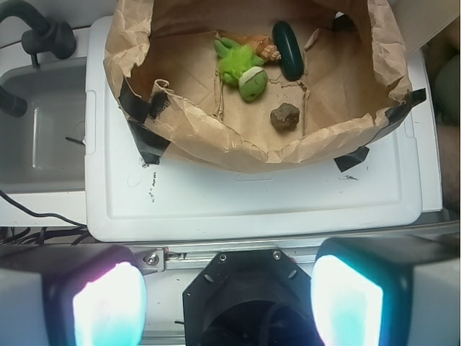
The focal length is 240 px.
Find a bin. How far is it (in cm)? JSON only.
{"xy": [238, 148], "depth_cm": 15.2}
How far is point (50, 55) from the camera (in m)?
0.320
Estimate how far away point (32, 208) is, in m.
0.308
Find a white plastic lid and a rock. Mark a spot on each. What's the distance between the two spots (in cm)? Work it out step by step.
White plastic lid: at (252, 201), depth: about 29.0 cm
Rock: at (286, 116), depth: about 27.0 cm
Gap across the image: about 10.5 cm
Depth gap = 29.0 - 27.0 = 2.0 cm
Straight-line distance = sqrt(gap across the image^2 + depth gap^2) = sqrt(10.5^2 + 2.0^2) = 10.7 cm
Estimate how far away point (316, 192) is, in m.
0.288
